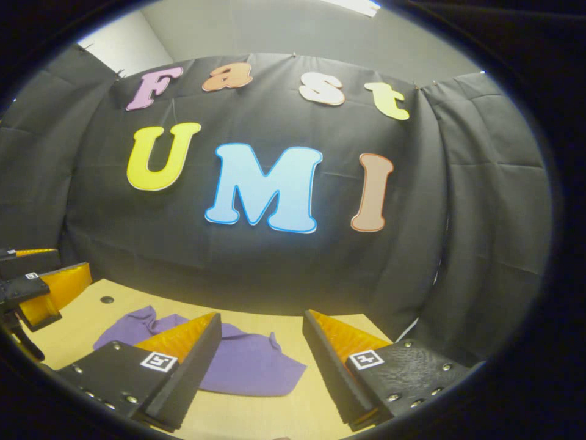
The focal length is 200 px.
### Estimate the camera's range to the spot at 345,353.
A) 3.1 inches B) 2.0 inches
A) 3.1 inches

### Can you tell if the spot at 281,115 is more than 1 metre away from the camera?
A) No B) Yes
A) No

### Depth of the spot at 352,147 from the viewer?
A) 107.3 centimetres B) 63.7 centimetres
B) 63.7 centimetres

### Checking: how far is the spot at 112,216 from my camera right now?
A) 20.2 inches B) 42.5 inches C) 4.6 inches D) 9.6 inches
A) 20.2 inches

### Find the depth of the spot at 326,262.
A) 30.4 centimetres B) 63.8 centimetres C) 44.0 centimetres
B) 63.8 centimetres

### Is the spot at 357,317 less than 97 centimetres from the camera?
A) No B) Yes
B) Yes

